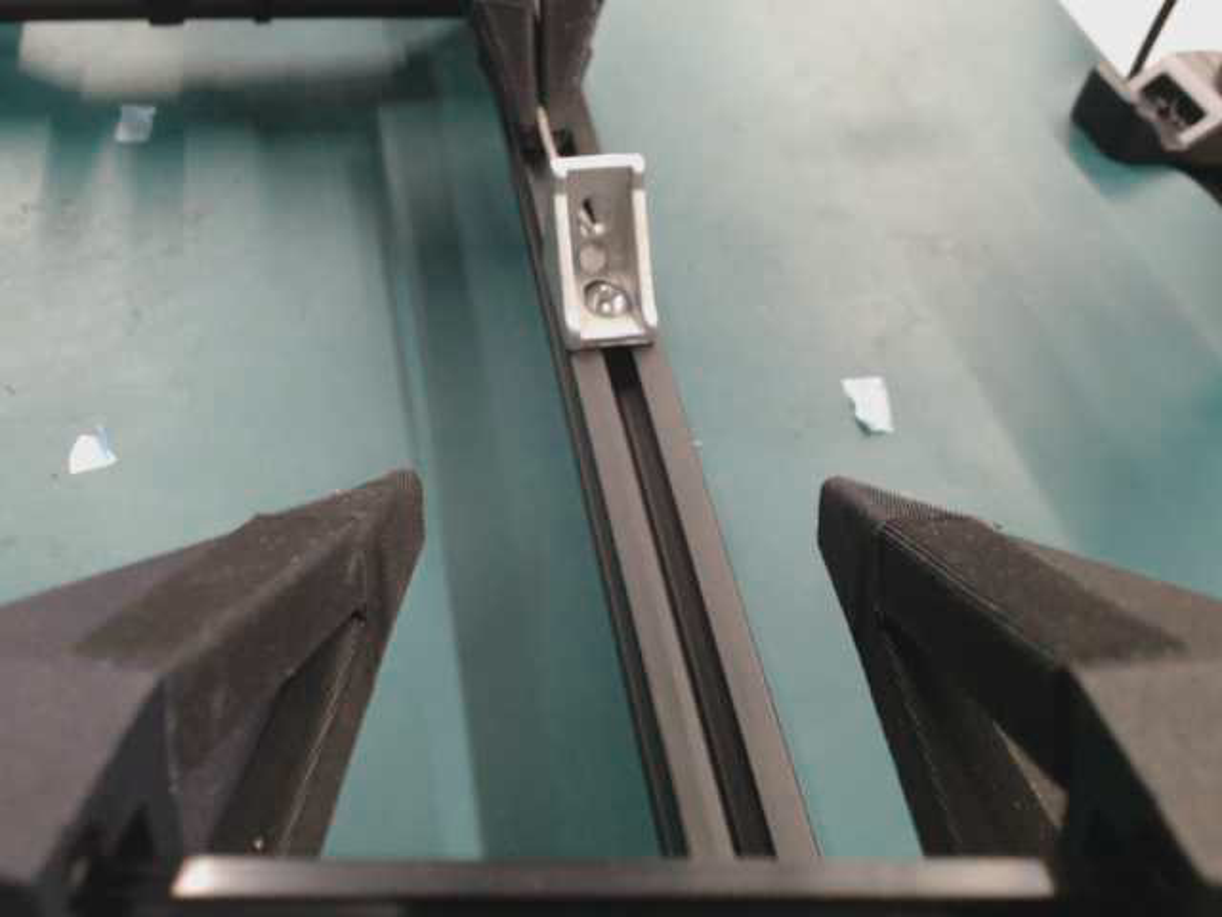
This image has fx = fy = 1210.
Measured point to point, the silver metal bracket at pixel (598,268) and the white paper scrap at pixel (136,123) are 16.8 cm apart.
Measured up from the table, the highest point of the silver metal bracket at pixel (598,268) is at 6.3 cm.
